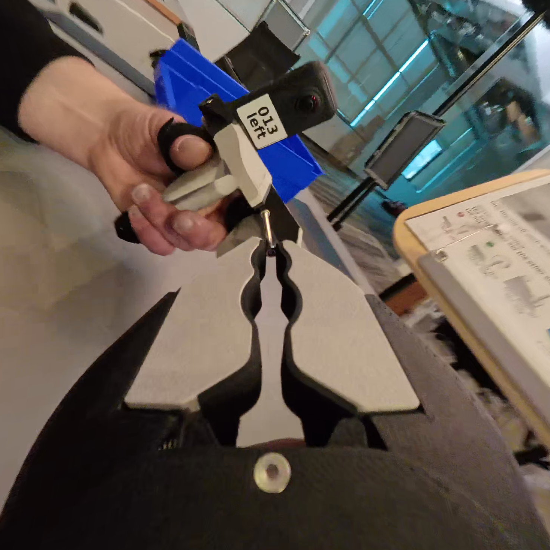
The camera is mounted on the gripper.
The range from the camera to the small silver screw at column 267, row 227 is 15.1cm.
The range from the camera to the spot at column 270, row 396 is 27.9cm.
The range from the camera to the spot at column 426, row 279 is 28.1cm.
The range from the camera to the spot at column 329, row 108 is 23.8cm.
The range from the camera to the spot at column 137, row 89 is 51.4cm.
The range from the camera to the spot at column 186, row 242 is 20.9cm.
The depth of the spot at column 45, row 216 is 23.9cm.
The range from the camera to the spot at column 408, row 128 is 126.8cm.
